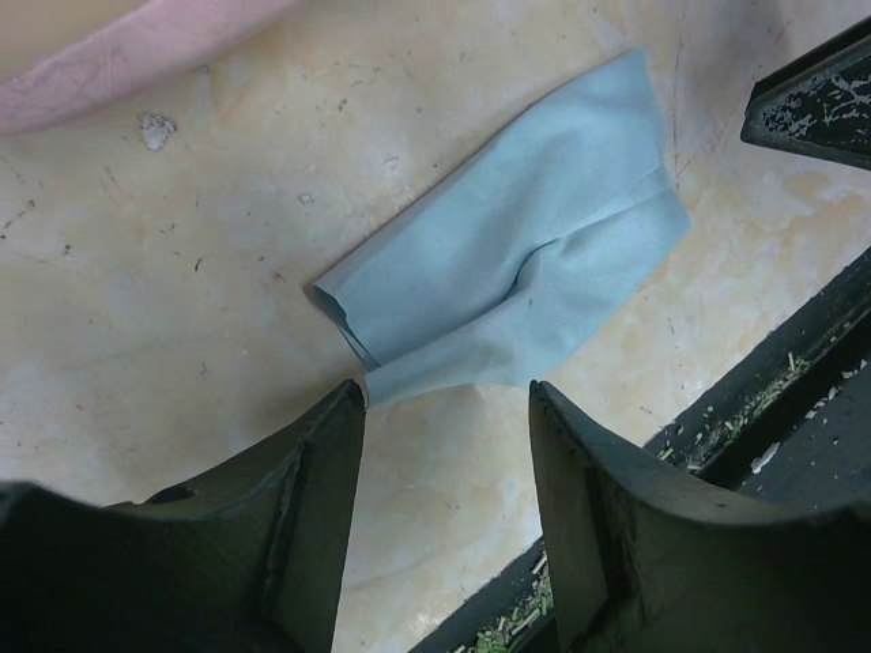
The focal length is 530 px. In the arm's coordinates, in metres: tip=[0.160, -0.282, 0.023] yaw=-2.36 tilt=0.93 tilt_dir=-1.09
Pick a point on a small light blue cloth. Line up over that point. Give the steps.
Small light blue cloth: pixel (506, 265)
Going straight down, the gripper lands at: (435, 392)
Offset right in the picture: about 0.024 m
Offset up in the picture: about 0.038 m
Picture right, in the arm's axes = (cos(yaw), sin(yaw)) = (cos(-2.36), sin(-2.36)) = (-0.710, -0.704)
Picture up, in the arm's axes = (-sin(yaw), cos(yaw)) = (0.704, -0.710)
Move = offset right * picture right + offset up * picture up = 0.024 * (-0.710, -0.704) + 0.038 * (0.704, -0.710) = (0.010, -0.044) m
New position = tip + move = (0.160, -0.282) + (0.010, -0.044) = (0.170, -0.326) m
Distance to move = sqrt(0.010^2 + (-0.044)^2) = 0.045 m
Lined up before the move (within 0.02 m)? 0.045 >= 0.02, so no
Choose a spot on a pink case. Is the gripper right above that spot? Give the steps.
Pink case: pixel (168, 37)
Going straight down, the gripper lands at: (435, 392)
Offset right in the picture: about -0.064 m
Offset up in the picture: about 0.068 m
Picture right, in the arm's axes = (cos(yaw), sin(yaw)) = (cos(-2.36), sin(-2.36)) = (-0.710, -0.704)
Picture up, in the arm's axes = (-sin(yaw), cos(yaw)) = (0.704, -0.710)
Move = offset right * picture right + offset up * picture up = -0.064 * (-0.710, -0.704) + 0.068 * (0.704, -0.710) = (0.093, -0.003) m
New position = tip + move = (0.160, -0.282) + (0.093, -0.003) = (0.253, -0.285) m
Distance to move = sqrt(0.093^2 + (-0.003)^2) = 0.093 m
Lined up (within 0.02 m)? 0.093 >= 0.02, so no
